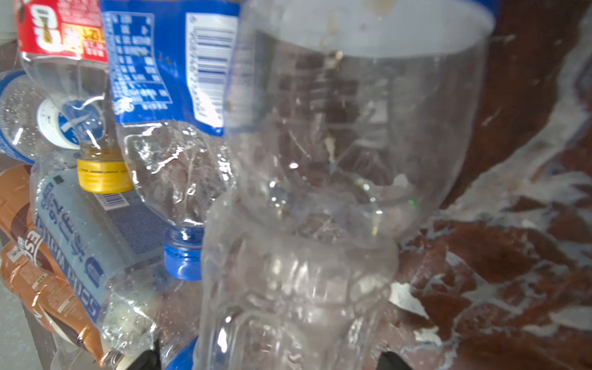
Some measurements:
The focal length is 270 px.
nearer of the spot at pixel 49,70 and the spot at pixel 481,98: the spot at pixel 481,98
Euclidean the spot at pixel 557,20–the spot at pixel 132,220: 7 inches
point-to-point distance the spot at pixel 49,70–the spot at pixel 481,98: 7 inches
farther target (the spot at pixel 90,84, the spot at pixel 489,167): the spot at pixel 90,84
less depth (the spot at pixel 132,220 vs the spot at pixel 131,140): the spot at pixel 131,140
